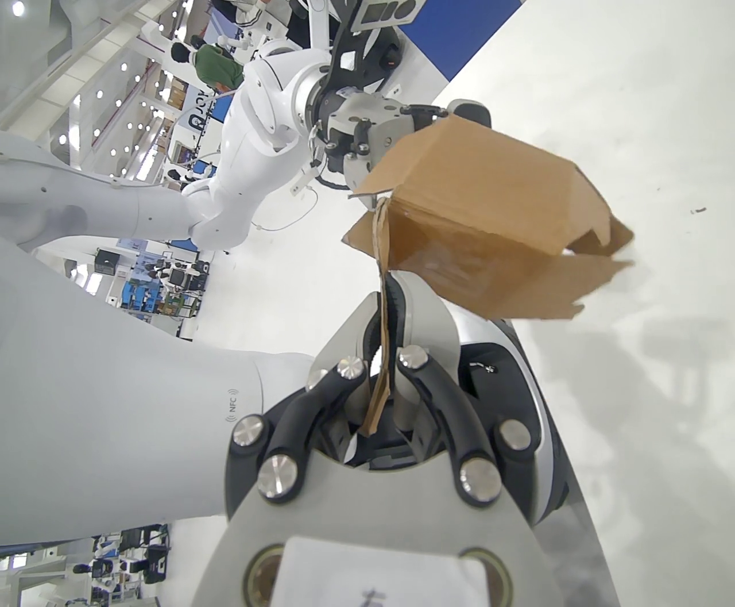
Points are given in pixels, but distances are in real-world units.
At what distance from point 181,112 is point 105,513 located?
6.27m

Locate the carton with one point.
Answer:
[487,230]

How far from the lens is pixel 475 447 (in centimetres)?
6.2

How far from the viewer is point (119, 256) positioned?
13.371 feet

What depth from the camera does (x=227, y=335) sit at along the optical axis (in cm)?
342.0

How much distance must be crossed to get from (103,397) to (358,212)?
6.624ft

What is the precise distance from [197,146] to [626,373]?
18.784 feet

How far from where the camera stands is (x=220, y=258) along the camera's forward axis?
15.255ft

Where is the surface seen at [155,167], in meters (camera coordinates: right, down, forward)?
(-4.158, -2.288, 4.827)

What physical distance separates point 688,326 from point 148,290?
18.216 ft

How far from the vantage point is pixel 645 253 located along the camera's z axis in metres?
0.27

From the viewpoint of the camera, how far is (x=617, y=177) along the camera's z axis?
0.987 feet

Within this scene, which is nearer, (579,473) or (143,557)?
(579,473)

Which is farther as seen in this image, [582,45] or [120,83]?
[120,83]

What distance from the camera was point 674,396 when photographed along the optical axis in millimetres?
229

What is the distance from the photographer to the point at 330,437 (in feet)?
0.25

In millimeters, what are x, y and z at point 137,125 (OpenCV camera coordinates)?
(-4436, -3015, 4635)

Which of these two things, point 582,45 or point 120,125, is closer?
point 582,45
